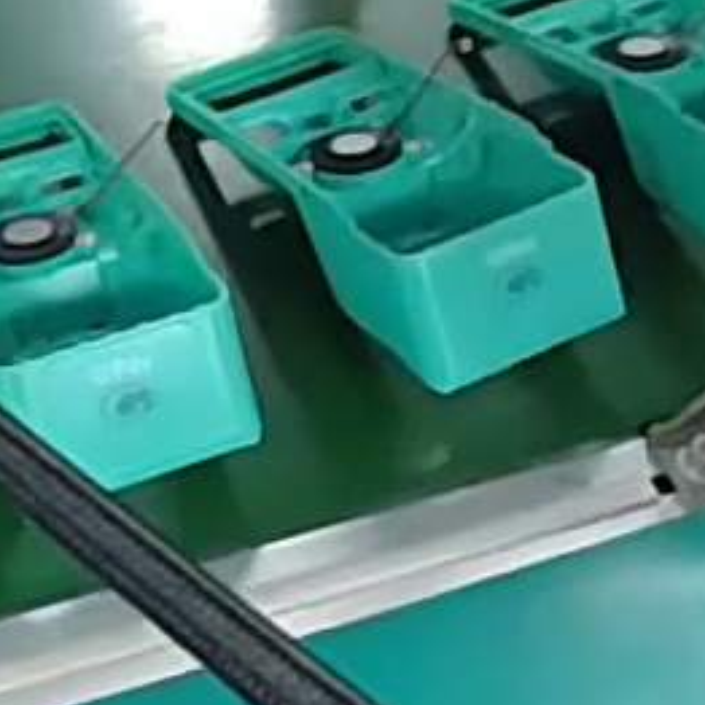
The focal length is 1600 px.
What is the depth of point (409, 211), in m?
0.541
